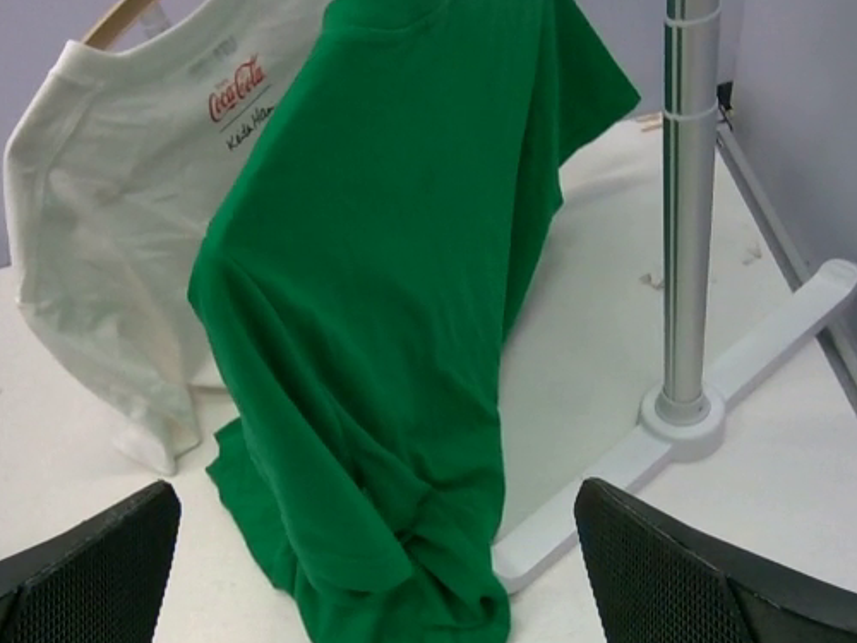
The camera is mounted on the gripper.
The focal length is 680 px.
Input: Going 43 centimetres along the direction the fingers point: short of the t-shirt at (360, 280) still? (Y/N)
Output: N
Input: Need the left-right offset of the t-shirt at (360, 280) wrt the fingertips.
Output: left by 1.1 centimetres
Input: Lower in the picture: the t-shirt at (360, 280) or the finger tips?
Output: the finger tips
